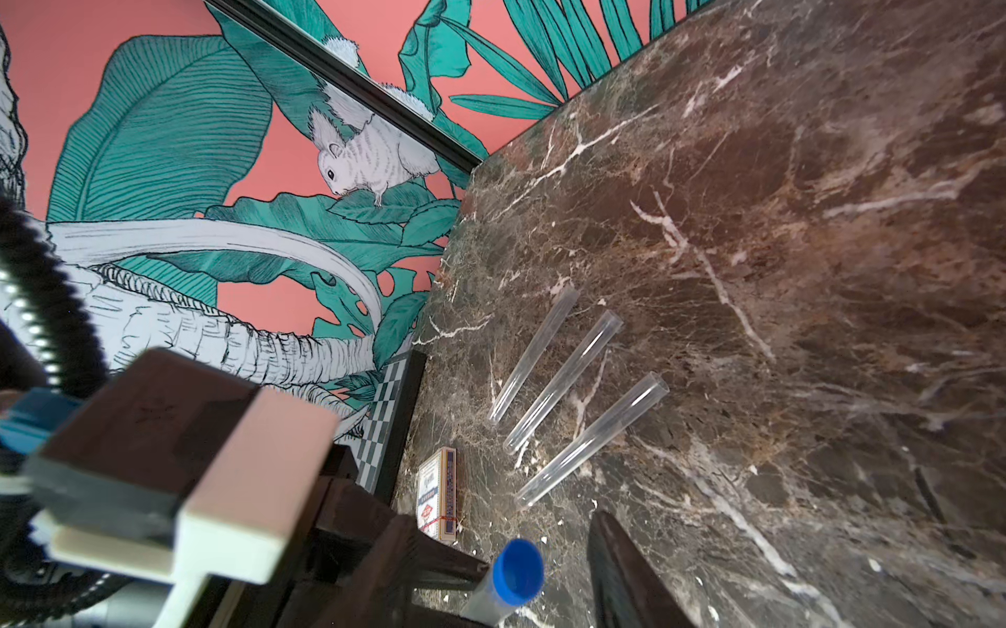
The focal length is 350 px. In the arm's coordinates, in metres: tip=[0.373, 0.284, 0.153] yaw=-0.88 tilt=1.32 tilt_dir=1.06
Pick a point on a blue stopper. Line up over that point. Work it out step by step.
Blue stopper: pixel (518, 568)
Spot straight below the gripper: (747, 565)
Gap right in the picture ≈ -0.002 m
Gap up in the picture ≈ -0.009 m
Picture right, in the arm's axes = (cos(yaw), sin(yaw)) = (cos(-0.88), sin(-0.88)) = (0.637, -0.771)
Picture up, in the arm's axes = (-sin(yaw), cos(yaw)) = (0.771, 0.637)
Move = gap right × picture right + gap up × picture up = -0.002 × (0.637, -0.771) + (-0.009) × (0.771, 0.637) = (-0.008, -0.004) m
Goal = tip + move = (0.373, 0.284) + (-0.008, -0.004) = (0.365, 0.280) m
Length of the move = √((-0.008)² + (-0.004)²) = 0.009 m
Lined up already (within 0.02 m)? 0.009 < 0.02, so yes
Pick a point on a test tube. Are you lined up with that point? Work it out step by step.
Test tube: pixel (651, 389)
Spot straight below the gripper: (747, 565)
Gap right in the picture ≈ -0.016 m
Gap up in the picture ≈ 0.086 m
Picture right, in the arm's axes = (cos(yaw), sin(yaw)) = (cos(-0.88), sin(-0.88)) = (0.637, -0.771)
Picture up, in the arm's axes = (-sin(yaw), cos(yaw)) = (0.771, 0.637)
Move = gap right × picture right + gap up × picture up = -0.016 × (0.637, -0.771) + 0.086 × (0.771, 0.637) = (0.056, 0.067) m
Goal = tip + move = (0.373, 0.284) + (0.056, 0.067) = (0.429, 0.351) m
Length of the move = √(0.056² + 0.067²) = 0.087 m
Lined up (within 0.02 m)? 0.087 ≥ 0.02, so no
